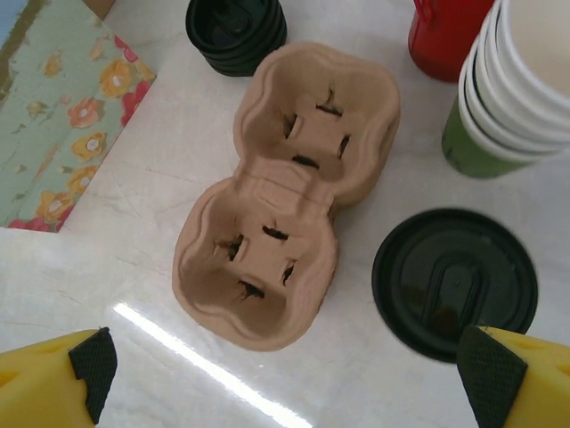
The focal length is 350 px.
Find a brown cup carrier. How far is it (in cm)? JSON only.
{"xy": [317, 118], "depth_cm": 28.0}
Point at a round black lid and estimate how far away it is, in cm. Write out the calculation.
Position in the image: (450, 271)
Endpoints: (380, 311), (525, 251)
Apparent size = sqrt((525 - 380)**2 + (311 - 251)**2) = 157 px
Physical size ~ 8.6 cm
Distance from the camera = focal length * physical size / apparent size = 350 * 8.6 / 157 = 19.2 cm
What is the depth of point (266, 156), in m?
0.262
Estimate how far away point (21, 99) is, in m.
0.277
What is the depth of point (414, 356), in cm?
29.8
